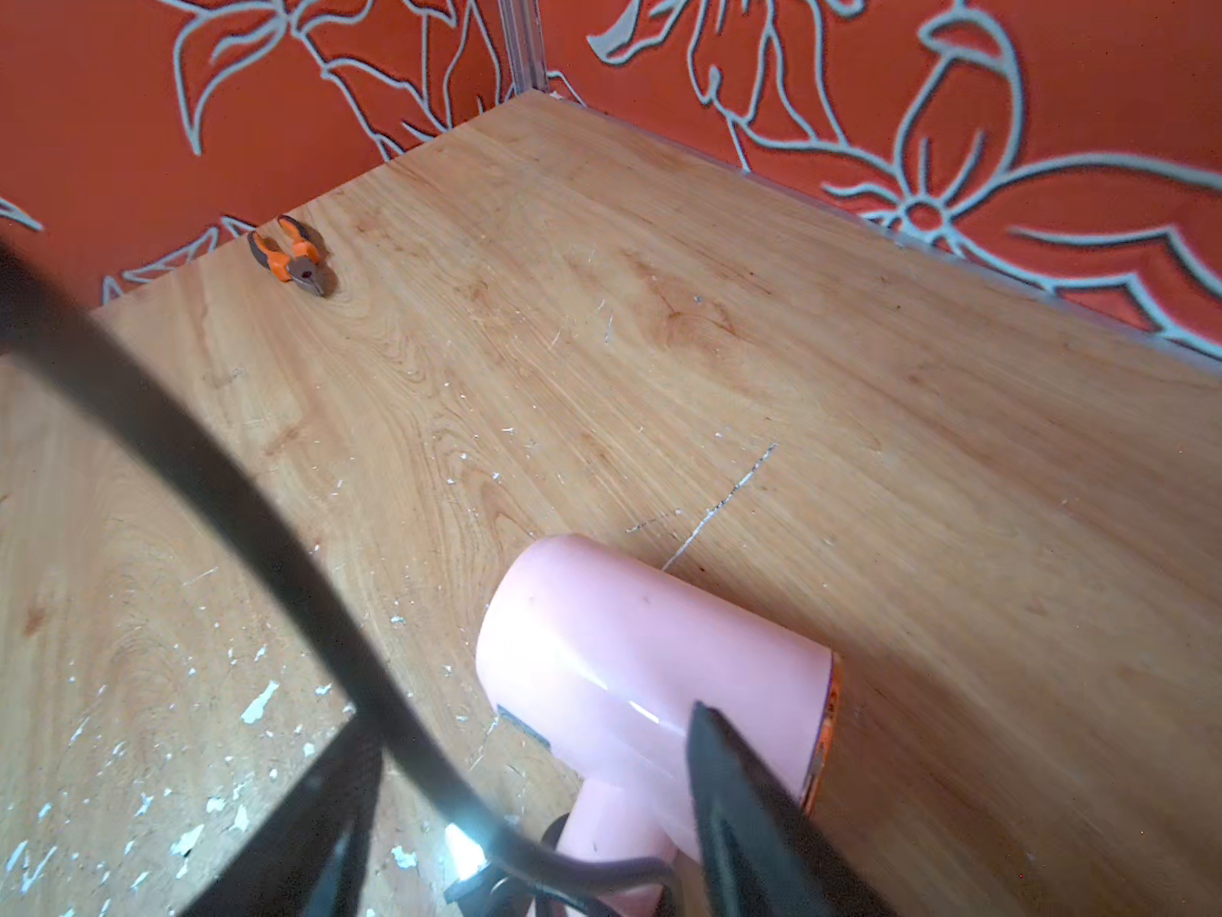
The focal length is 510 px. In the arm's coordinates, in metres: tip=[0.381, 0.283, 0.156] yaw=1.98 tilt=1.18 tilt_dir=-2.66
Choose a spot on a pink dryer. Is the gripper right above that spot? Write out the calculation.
Pink dryer: pixel (638, 659)
Spot straight below the gripper: (589, 813)
Gap right in the picture ~ 0.021 m
Gap up in the picture ~ 0.036 m
Picture right, in the arm's axes = (cos(yaw), sin(yaw)) = (cos(1.98), sin(1.98)) = (-0.398, 0.917)
Picture up, in the arm's axes = (-sin(yaw), cos(yaw)) = (-0.917, -0.398)
Move = gap right * picture right + gap up * picture up = 0.021 * (-0.398, 0.917) + 0.036 * (-0.917, -0.398) = (-0.041, 0.005) m
New position = tip + move = (0.381, 0.283) + (-0.041, 0.005) = (0.340, 0.288) m
Distance to move = sqrt((-0.041)**2 + 0.005**2) = 0.041 m
Lined up (within 0.02 m)? 0.041 >= 0.02, so no
